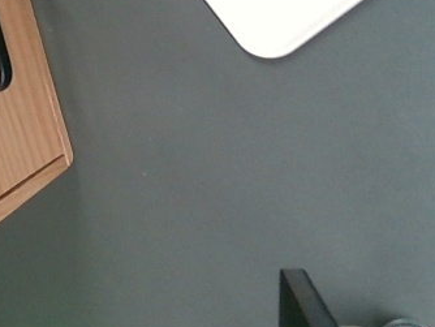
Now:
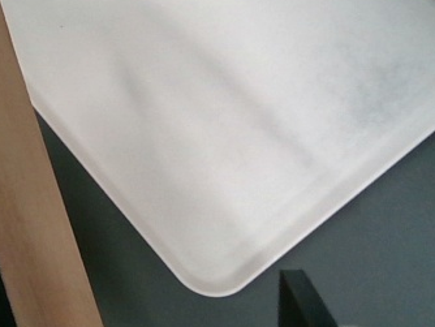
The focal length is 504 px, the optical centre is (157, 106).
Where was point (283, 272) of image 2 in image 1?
on the gripper
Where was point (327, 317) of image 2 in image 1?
on the gripper
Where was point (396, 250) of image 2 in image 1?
[421, 22]
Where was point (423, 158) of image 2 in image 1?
out of view
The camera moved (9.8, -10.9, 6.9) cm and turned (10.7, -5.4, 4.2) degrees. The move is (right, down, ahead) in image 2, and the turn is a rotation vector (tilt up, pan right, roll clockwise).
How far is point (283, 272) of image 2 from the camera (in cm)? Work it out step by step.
Match in image 1: it moves with the camera, so can't triangulate
Depth ≈ 13.5 cm
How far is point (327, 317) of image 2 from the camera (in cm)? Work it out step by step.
Match in image 1: it moves with the camera, so can't triangulate
Depth ≈ 11.1 cm
